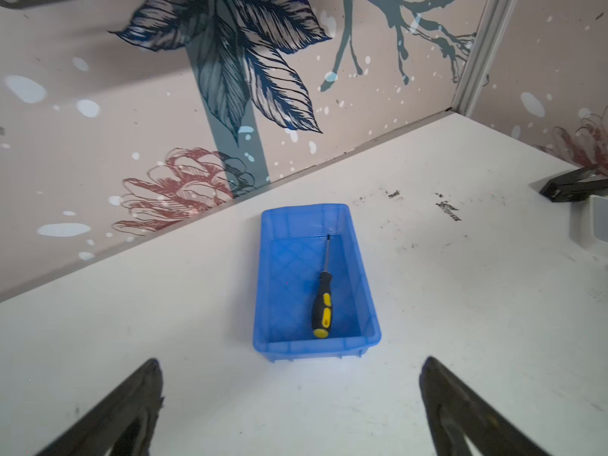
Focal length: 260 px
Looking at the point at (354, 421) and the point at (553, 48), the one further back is the point at (553, 48).
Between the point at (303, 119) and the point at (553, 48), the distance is 514 mm.
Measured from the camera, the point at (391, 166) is 544 mm away.
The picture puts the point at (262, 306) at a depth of 292 mm.
